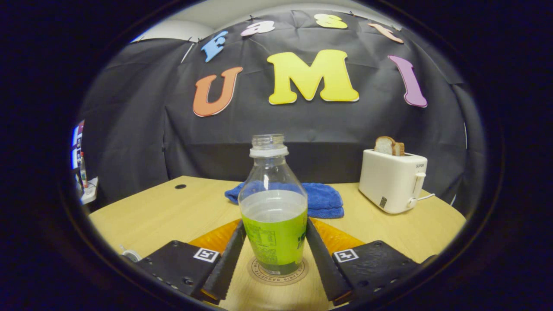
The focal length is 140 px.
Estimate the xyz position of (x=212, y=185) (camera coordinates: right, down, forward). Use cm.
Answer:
(-27.6, 12.6, 52.8)

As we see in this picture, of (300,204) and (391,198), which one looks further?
(391,198)

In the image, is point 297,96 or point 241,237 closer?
point 241,237

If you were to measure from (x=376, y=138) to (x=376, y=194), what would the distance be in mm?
232

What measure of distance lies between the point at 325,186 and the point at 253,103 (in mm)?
444

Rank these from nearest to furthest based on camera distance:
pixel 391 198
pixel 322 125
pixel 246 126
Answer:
pixel 391 198, pixel 322 125, pixel 246 126

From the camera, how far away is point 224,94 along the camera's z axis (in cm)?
54.7

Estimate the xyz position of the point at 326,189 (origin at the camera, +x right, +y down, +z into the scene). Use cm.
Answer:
(14.7, 10.5, 38.8)

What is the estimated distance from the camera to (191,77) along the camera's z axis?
600mm

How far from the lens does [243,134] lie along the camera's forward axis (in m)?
0.54

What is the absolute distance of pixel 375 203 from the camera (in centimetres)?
29.5

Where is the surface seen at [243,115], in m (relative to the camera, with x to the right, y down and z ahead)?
(-0.138, -0.200, 0.529)

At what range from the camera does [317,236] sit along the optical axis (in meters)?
0.10

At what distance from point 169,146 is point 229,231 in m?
0.87

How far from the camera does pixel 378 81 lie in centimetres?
33.6

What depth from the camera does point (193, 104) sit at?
608mm

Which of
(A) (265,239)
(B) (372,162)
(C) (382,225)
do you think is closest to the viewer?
(A) (265,239)

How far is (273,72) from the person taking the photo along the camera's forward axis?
46.9 cm

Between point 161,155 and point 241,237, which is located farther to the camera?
point 161,155

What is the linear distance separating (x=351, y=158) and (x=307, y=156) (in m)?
0.16

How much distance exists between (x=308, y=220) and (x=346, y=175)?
0.40m

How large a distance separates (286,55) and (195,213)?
739mm

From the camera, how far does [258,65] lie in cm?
48.5
